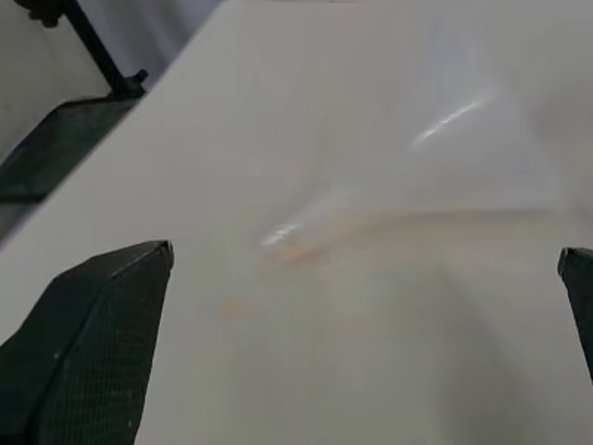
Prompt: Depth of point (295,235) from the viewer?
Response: 6.9 in

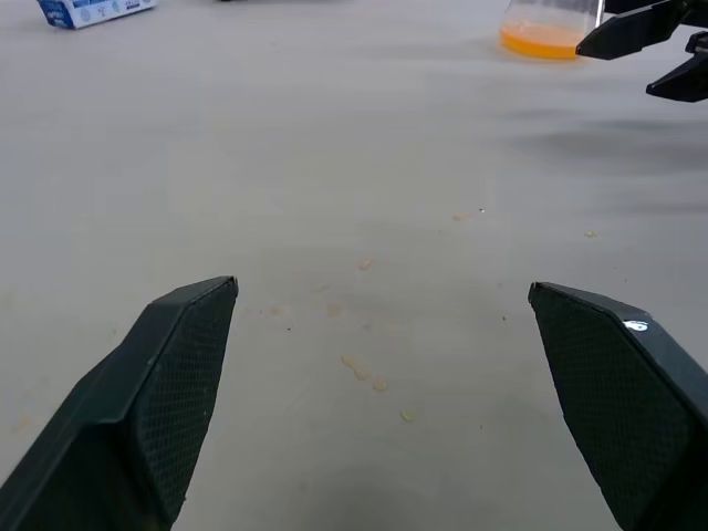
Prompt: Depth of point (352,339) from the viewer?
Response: 5.7 in

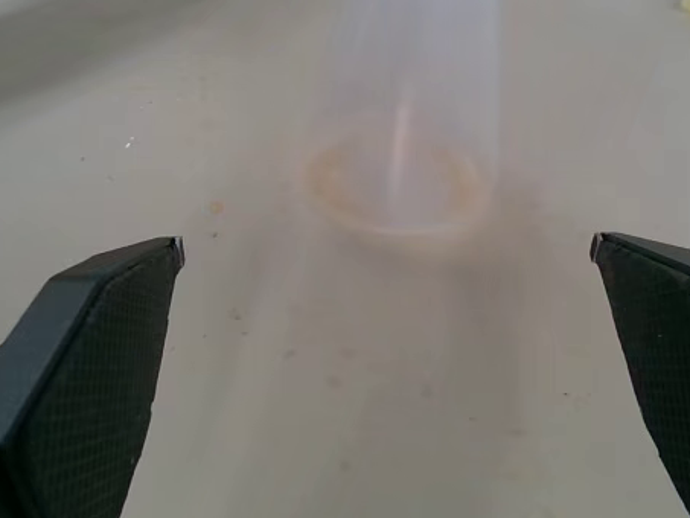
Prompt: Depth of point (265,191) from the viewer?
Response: 10.1 in

